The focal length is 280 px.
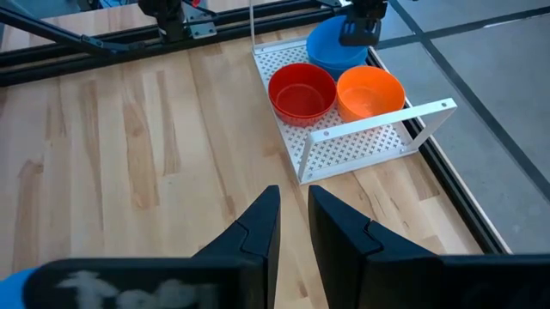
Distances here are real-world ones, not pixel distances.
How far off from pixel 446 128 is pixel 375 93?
1.266 m

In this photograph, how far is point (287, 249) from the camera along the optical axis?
41.2 cm

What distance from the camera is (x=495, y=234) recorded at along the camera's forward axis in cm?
41.5

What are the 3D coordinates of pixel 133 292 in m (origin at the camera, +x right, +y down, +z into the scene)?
(-0.017, 0.017, 0.034)

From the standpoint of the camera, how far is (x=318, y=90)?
0.526m

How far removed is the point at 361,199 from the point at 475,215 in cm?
17.6

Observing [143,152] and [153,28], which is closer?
[143,152]

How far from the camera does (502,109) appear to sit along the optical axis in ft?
5.291

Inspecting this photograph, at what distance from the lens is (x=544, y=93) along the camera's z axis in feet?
5.510

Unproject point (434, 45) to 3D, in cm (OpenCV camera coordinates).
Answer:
(107.3, -71.0, 184.3)

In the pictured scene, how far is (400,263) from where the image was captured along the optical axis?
5.0 centimetres

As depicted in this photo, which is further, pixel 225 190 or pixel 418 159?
pixel 418 159

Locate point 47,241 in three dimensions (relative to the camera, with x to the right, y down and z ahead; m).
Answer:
(-0.332, 0.131, 0.408)

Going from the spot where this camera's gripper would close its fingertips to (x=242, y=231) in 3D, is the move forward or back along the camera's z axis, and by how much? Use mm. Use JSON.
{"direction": "back", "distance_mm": 39}

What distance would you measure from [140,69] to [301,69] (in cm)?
32.8

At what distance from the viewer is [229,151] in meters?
0.486

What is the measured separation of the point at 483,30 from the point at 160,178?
2.395 metres

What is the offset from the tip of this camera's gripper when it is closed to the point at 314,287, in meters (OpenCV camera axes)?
(0.047, 0.171, 0.280)

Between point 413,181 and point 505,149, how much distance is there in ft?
4.720

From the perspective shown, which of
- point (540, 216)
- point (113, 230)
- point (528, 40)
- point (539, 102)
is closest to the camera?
point (113, 230)

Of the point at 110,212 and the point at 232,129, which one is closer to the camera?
the point at 110,212

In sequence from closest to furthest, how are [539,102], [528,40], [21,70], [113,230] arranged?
[113,230]
[21,70]
[539,102]
[528,40]

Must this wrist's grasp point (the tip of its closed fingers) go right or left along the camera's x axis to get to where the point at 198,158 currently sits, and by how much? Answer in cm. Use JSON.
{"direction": "left", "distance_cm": 13.7}

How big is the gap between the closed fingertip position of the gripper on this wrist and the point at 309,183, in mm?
358

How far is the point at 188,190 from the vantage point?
1.478ft

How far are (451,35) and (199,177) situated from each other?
7.013ft

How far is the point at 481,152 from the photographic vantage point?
147.4 centimetres
